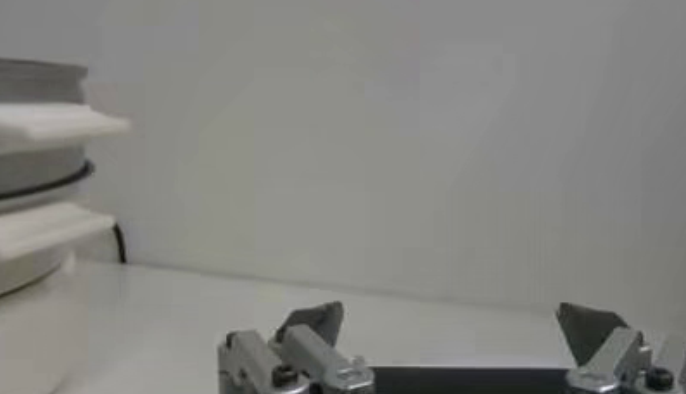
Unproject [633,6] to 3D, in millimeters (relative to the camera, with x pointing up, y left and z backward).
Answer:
(180, -274, -494)

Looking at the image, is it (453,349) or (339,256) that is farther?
(339,256)

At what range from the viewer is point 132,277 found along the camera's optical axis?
0.652 metres

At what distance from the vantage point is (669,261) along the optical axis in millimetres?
536

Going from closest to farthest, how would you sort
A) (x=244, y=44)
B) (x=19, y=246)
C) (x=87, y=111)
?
(x=19, y=246)
(x=87, y=111)
(x=244, y=44)

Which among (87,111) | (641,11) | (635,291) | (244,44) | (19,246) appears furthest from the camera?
(244,44)

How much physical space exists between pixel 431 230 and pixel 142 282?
0.310 meters

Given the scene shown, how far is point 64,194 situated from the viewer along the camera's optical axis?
381 millimetres

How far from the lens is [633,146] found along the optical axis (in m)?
0.521

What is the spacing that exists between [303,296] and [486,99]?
0.281 meters

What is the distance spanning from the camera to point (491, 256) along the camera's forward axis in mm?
583

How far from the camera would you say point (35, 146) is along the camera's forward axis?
0.309m

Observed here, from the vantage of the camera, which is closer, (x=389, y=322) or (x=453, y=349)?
(x=453, y=349)

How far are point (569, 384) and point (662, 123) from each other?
45.8cm

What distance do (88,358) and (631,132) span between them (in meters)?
0.515

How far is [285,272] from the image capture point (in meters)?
0.649

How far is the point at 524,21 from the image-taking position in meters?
0.525

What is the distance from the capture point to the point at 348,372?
0.154 meters

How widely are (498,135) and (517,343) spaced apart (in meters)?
0.203

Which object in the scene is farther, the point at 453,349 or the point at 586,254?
the point at 586,254

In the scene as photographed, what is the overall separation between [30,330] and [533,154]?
0.435m

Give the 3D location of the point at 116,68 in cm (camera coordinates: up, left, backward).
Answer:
(14.2, 24.4, -65.7)

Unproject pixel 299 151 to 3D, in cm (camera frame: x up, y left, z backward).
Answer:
(4.9, 4.3, -61.5)
